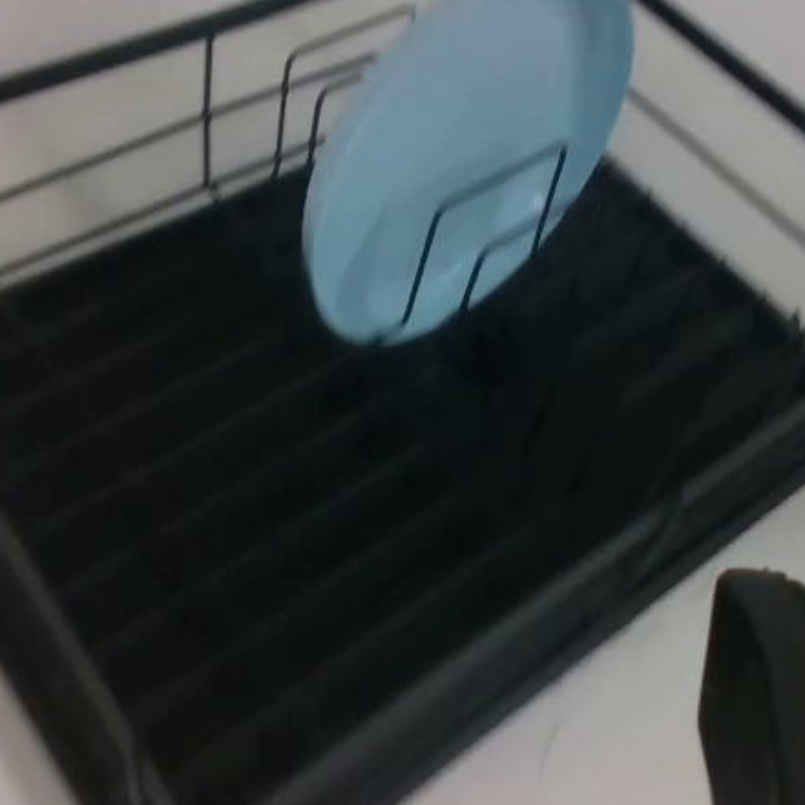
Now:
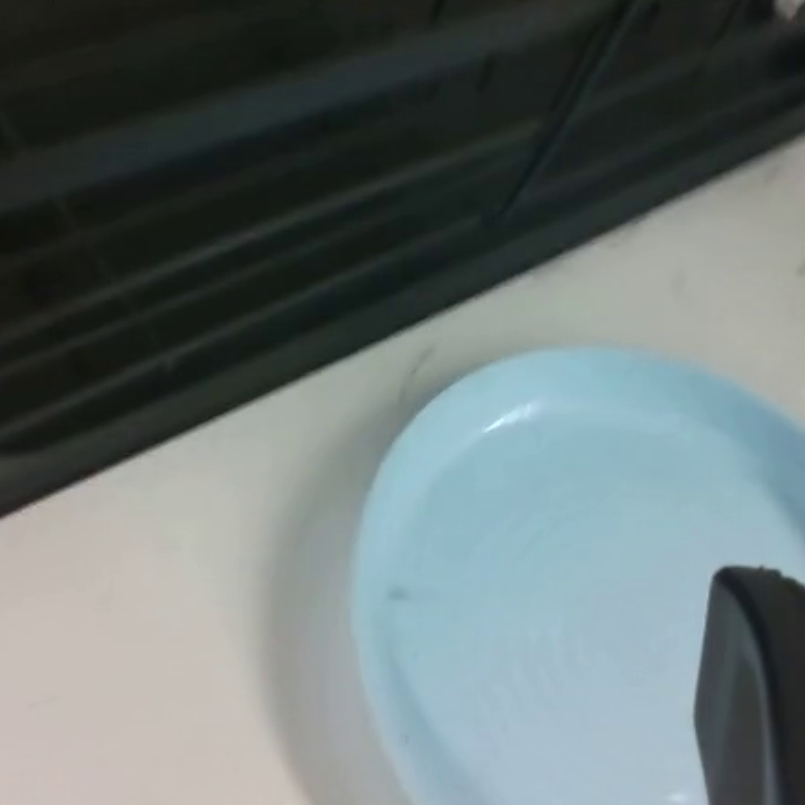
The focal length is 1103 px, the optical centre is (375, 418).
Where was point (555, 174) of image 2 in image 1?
[644, 559]
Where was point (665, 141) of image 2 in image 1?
[728, 504]
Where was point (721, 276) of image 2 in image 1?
hidden
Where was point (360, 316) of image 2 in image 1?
[504, 705]
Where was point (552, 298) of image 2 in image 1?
[652, 651]
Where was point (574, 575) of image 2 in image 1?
out of view
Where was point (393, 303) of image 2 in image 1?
[528, 688]
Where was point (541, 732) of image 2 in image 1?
out of view
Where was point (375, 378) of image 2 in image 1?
[520, 752]
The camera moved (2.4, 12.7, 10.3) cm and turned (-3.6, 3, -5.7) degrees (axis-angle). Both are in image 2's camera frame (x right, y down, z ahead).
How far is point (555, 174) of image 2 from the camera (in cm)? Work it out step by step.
Match in image 1: (644, 559)
Lens distortion: small
With the camera's turn undone = (644, 559) rotated by (3.6, -3, 5.7) degrees = (570, 511)
Parallax in y = 511 - 174 = 337 px
Pixels from centre = 511 - 418 = 93 px
Depth = (focal length × move down - pixels from centre × move ahead) / parallax = (1103 × 12.7 - 93 × 10.3) / 337 = (14008.1 - 957.9) / 337 = 13050.2 / 337 = 38.7 cm
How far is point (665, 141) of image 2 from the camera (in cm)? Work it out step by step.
Match in image 1: (728, 504)
Lens distortion: small
With the camera's turn undone = (728, 504) rotated by (3.6, -3, 5.7) degrees = (658, 465)
Parallax in y = 465 - 141 = 324 px
Pixels from centre = 465 - 418 = 47 px
Depth = (focal length × move down - pixels from centre × move ahead) / parallax = (1103 × 12.7 - 47 × 10.3) / 324 = (14008.1 - 484.1) / 324 = 13524 / 324 = 41.7 cm
